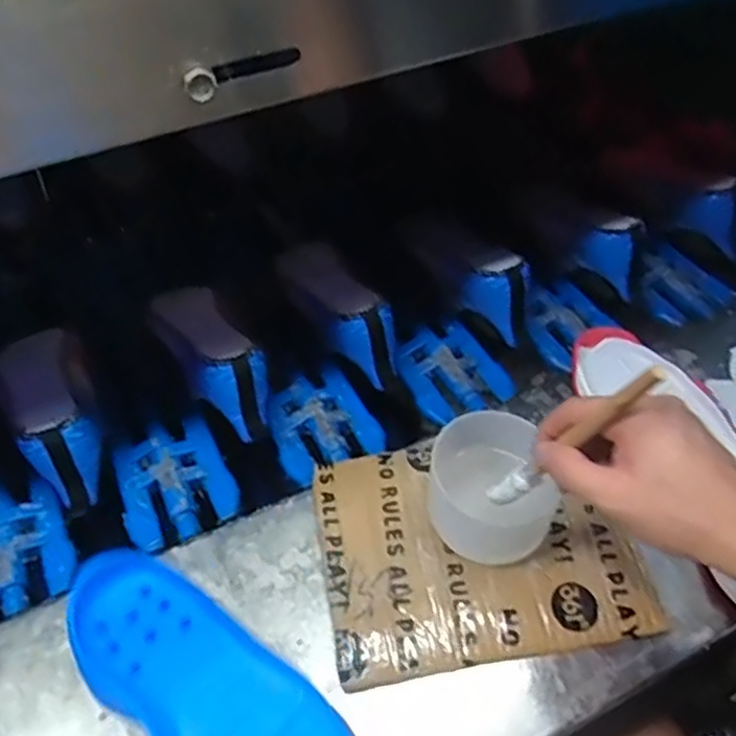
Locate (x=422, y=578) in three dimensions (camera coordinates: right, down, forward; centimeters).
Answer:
(4.0, 15.3, 50.4)

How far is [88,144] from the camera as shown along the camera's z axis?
78.0cm

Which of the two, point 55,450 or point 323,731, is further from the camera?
point 55,450

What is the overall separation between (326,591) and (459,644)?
10.2 cm

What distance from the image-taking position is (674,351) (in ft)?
2.218

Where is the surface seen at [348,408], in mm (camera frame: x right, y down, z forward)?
(-19, 39, 668)

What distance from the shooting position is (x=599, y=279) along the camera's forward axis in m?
0.762

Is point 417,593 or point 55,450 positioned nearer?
point 417,593

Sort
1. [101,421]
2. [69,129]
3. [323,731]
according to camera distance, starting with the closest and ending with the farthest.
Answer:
[323,731] → [101,421] → [69,129]

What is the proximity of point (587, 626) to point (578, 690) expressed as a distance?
42mm

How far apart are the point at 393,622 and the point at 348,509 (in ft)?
0.312

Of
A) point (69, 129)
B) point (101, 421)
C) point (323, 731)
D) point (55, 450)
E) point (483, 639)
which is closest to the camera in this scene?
point (323, 731)

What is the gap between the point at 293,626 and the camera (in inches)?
19.42

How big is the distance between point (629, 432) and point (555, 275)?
1.557 feet

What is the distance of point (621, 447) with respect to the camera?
389mm

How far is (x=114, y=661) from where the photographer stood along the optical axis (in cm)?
38.7

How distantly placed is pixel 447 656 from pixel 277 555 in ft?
0.481

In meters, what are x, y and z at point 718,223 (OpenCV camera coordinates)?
(0.394, -0.163, 0.778)

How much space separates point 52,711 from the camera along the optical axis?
1.509ft

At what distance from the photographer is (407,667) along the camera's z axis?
1.538ft

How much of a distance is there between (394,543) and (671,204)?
2.121ft

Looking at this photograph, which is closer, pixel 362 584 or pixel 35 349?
pixel 362 584

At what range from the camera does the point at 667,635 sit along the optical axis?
488mm
